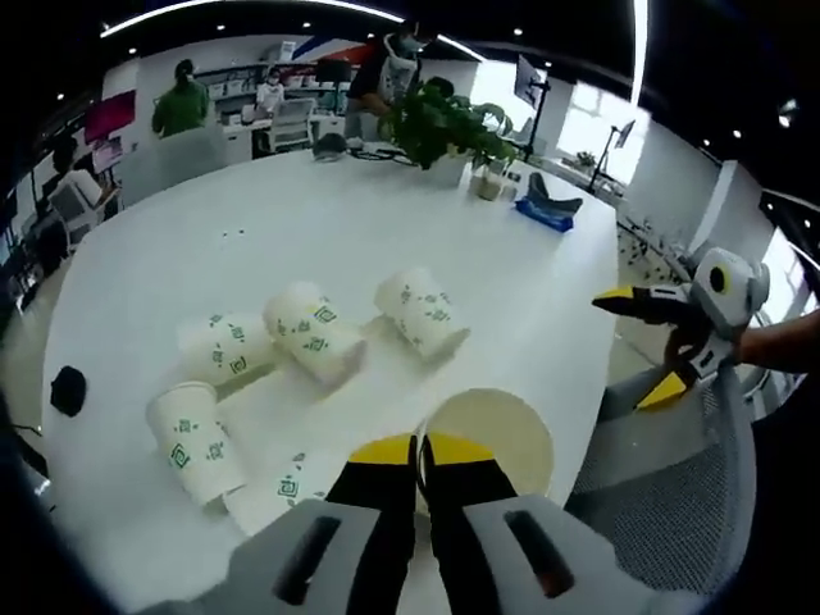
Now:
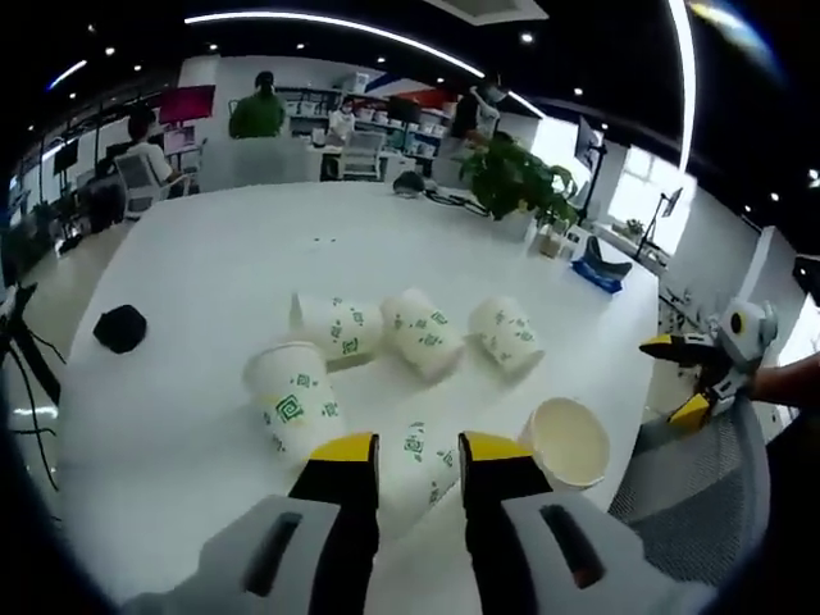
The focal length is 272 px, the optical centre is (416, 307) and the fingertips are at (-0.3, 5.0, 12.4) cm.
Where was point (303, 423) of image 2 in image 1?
[193, 469]
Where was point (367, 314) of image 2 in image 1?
[247, 327]
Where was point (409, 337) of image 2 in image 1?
[295, 343]
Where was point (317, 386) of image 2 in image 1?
[198, 429]
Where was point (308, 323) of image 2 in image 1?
[188, 354]
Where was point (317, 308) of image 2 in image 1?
[194, 335]
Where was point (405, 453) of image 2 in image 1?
[278, 498]
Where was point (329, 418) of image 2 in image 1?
[214, 461]
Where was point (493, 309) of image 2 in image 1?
[399, 285]
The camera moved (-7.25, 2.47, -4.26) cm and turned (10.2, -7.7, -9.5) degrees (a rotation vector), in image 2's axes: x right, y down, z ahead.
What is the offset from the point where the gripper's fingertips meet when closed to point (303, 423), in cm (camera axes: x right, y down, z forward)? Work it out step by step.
In image 1: (193, 469)
Lens distortion: too large to triangulate
Depth ≈ 14.7 cm
Right of the camera ≈ -7.0 cm
Down from the camera ≈ 7.2 cm
From the fingertips = (right, down, depth) - fingertips = (-7.0, 7.2, 14.7) - (-0.3, 5.0, 12.4) = (-6.7, 2.2, 2.3) cm
If I closed now, would that point be between the fingertips? no
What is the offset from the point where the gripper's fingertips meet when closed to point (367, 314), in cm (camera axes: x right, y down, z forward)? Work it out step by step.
In image 1: (247, 327)
Lens distortion: too large to triangulate
Depth ≈ 25.3 cm
Right of the camera = (x - centre x) × depth / focal length = (367 - 416) × 25.3 / 272 = -4.6 cm
Down from the camera = (y - centre y) × depth / focal length = (314 - 307) × 25.3 / 272 = 0.7 cm
From the fingertips = (right, down, depth) - fingertips = (-4.6, 0.7, 25.3) - (-0.3, 5.0, 12.4) = (-4.3, -4.3, 12.9) cm
If I closed now, would that point be between the fingertips? no
